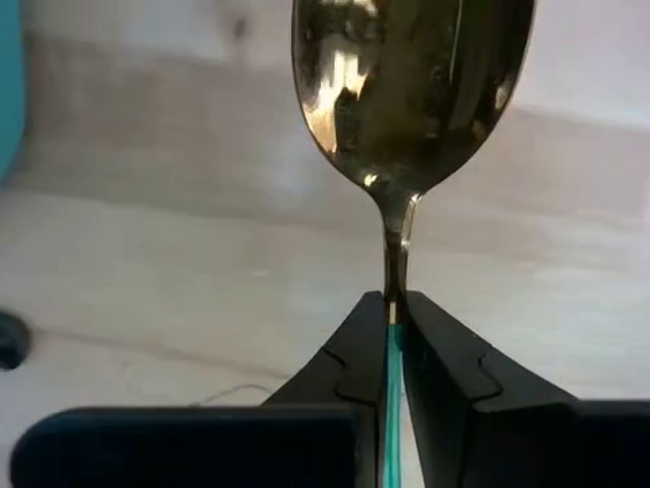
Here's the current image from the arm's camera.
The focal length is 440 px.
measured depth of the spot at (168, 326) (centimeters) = 14.6
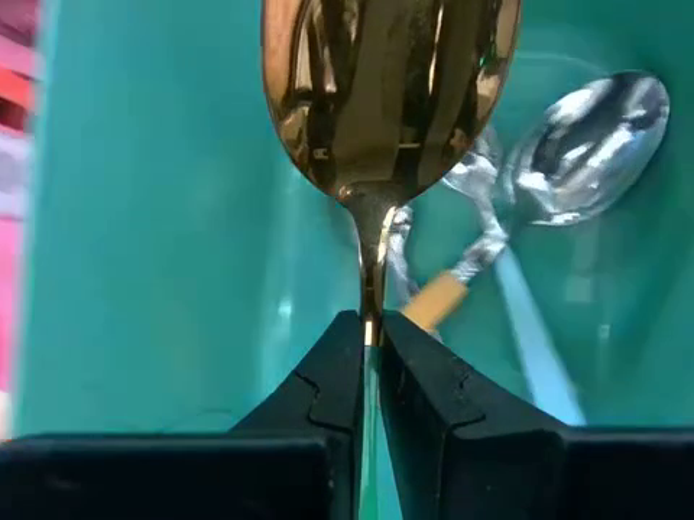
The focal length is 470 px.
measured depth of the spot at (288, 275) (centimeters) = 23.0
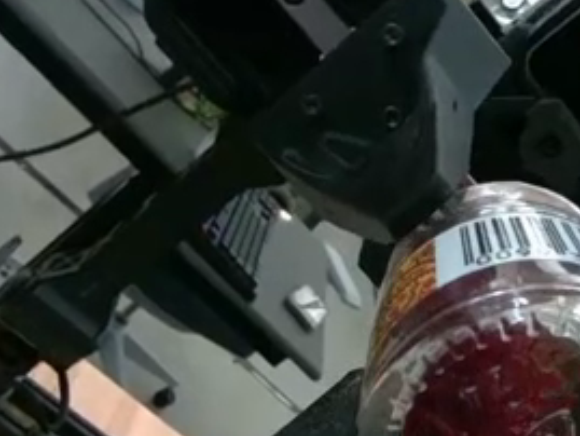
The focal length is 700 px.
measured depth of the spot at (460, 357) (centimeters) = 6.7
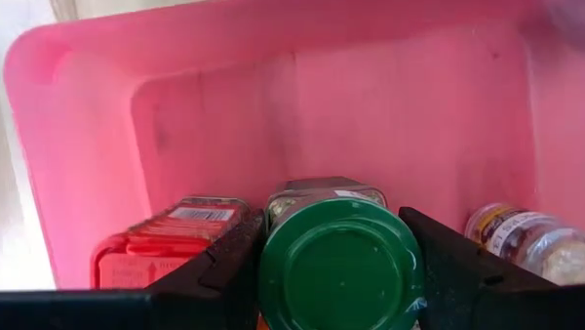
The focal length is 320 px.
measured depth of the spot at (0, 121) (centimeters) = 19.0
